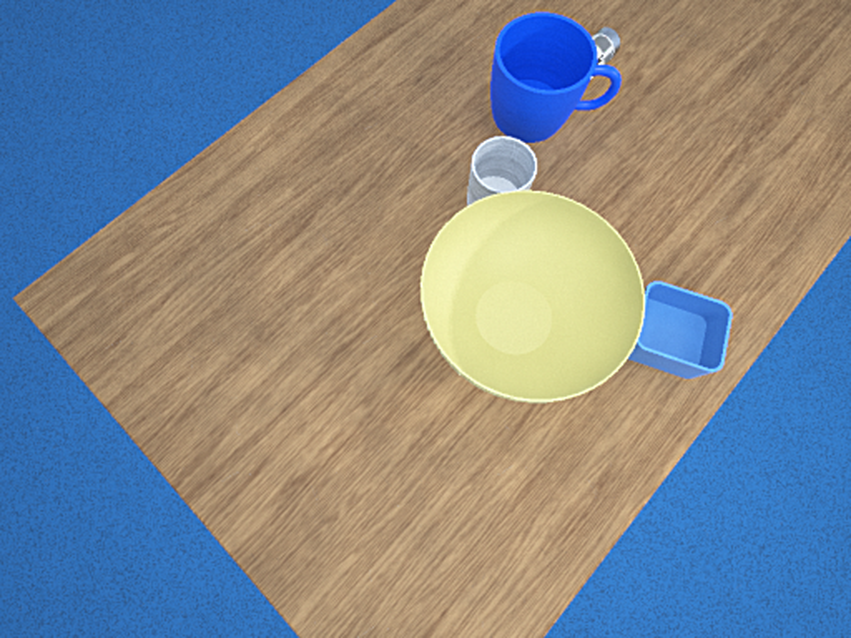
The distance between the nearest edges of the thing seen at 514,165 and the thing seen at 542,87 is 0.04 metres.
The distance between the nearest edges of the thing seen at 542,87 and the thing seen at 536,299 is 0.10 metres.
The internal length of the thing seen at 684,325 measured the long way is 0.07 metres.
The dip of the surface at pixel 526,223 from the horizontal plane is 61°.
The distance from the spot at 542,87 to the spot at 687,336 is 0.31 metres.
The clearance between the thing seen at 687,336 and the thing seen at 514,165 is 0.14 metres.
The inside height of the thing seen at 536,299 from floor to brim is 0.08 metres.
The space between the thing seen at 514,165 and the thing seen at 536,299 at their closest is 0.01 metres.
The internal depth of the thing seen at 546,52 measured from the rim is 0.07 metres.
